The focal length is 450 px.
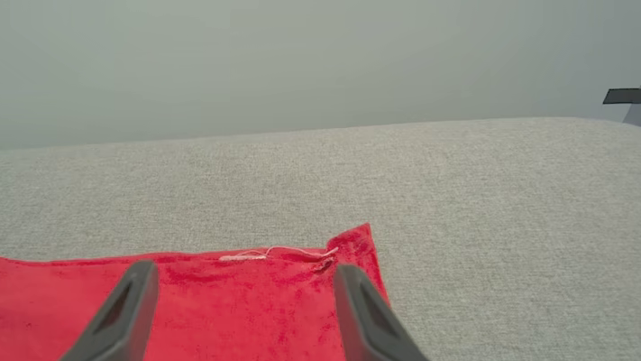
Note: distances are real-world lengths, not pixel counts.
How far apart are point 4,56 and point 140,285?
621 millimetres

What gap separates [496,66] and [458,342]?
461 mm

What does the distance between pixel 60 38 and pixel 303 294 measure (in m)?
0.505

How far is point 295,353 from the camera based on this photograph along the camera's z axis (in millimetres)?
201

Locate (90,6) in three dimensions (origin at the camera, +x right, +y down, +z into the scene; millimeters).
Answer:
(-276, -213, 515)

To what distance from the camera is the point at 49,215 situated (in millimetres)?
283

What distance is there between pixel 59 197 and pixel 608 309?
1.134 ft

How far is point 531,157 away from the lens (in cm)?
36.6

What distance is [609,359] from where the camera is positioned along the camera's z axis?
216mm

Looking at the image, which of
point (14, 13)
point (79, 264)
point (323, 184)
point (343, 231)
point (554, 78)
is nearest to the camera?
point (79, 264)

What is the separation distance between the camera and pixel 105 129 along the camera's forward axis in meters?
0.612

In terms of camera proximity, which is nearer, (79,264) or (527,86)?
(79,264)

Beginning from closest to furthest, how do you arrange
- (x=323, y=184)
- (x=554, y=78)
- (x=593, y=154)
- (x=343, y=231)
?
(x=343, y=231), (x=323, y=184), (x=593, y=154), (x=554, y=78)

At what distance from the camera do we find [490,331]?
8.79 inches

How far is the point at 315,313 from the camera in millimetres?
218

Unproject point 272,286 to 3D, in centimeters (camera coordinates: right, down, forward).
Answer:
(-2.5, 5.7, 23.2)

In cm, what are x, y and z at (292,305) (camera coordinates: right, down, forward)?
(-1.4, 6.4, 22.3)

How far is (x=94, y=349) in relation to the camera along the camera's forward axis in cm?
7.0

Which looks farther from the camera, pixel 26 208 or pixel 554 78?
pixel 554 78

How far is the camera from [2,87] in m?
0.563

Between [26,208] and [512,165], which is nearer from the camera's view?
[26,208]

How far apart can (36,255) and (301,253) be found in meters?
0.167

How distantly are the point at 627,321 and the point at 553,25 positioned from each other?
0.432 m
